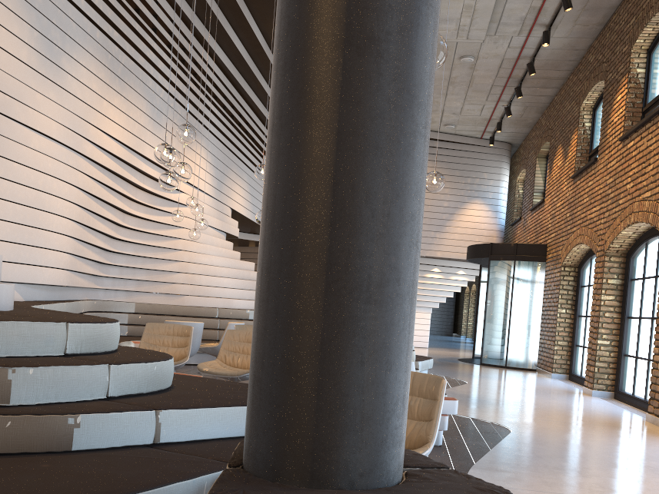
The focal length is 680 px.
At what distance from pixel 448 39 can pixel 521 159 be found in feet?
25.6

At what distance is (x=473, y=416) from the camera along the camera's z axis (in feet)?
24.0

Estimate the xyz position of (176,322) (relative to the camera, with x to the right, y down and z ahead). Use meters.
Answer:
(-1.88, 0.92, 8.25)

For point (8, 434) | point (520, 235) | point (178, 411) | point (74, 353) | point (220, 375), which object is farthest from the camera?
point (520, 235)

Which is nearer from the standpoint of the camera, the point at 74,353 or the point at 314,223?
the point at 314,223

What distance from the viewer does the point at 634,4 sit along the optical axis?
1049 centimetres

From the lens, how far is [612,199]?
1044cm

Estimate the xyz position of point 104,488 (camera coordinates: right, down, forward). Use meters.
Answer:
(-0.81, 0.87, 2.35)

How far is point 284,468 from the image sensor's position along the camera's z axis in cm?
139

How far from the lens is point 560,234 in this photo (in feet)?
44.8

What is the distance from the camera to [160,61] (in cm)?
956

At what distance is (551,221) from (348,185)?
1407 centimetres

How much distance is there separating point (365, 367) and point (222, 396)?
2349 millimetres

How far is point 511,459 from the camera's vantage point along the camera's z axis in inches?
203

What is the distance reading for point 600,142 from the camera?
37.6ft

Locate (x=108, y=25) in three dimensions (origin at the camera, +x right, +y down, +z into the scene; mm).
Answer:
(-2502, -2480, 7933)

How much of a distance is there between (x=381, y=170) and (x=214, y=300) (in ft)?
33.5

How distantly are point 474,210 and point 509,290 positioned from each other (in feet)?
16.4

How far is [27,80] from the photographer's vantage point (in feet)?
20.8

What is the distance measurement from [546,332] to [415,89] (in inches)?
530

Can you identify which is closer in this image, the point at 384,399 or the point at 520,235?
the point at 384,399

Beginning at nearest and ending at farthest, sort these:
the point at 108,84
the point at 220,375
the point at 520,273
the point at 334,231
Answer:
the point at 334,231
the point at 220,375
the point at 108,84
the point at 520,273
